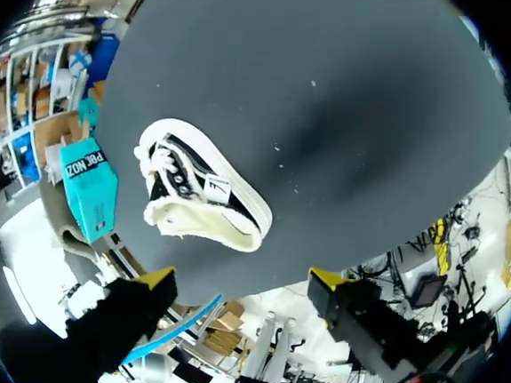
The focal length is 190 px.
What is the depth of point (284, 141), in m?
0.22
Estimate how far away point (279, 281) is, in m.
0.33
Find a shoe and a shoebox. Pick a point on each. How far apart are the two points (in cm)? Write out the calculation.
Shoe: at (198, 195), depth: about 21.9 cm
Shoebox: at (90, 179), depth: about 40.8 cm
Gap in the image plane: about 38.6 cm
Depth gap = 40.8 - 21.9 = 18.9 cm
Total distance = sqrt(gap in the image plane^2 + depth gap^2) = sqrt(38.6^2 + 18.9^2) = 43.0 cm
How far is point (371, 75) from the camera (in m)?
0.13
